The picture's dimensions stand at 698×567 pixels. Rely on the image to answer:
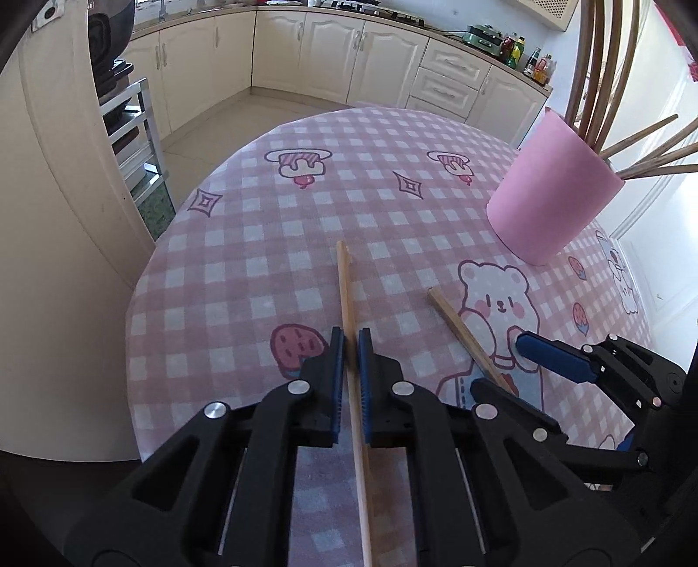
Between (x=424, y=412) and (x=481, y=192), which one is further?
(x=481, y=192)

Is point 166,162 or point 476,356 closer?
point 476,356

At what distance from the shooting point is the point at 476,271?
0.558 feet

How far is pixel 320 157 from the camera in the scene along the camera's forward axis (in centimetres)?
20.5

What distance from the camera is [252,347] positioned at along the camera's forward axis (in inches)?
4.57

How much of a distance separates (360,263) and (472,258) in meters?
0.08

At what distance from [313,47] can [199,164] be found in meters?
1.09

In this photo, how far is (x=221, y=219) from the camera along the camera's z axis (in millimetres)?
152

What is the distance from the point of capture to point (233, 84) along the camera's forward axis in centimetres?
145.2

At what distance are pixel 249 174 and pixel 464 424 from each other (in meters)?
0.20

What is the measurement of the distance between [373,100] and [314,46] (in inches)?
22.68

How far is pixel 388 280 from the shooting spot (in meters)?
0.15

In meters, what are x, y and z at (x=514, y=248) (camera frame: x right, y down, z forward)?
(0.131, -0.016, 0.189)

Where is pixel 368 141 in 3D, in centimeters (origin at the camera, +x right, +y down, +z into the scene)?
(1.5, -12.0, 23.4)

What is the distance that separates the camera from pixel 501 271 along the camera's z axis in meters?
0.18

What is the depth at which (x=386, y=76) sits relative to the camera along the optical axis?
1398 millimetres

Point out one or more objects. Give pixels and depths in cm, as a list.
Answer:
- checked tablecloth [244,244]: 14.5 cm

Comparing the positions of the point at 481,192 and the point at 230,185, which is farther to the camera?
the point at 481,192
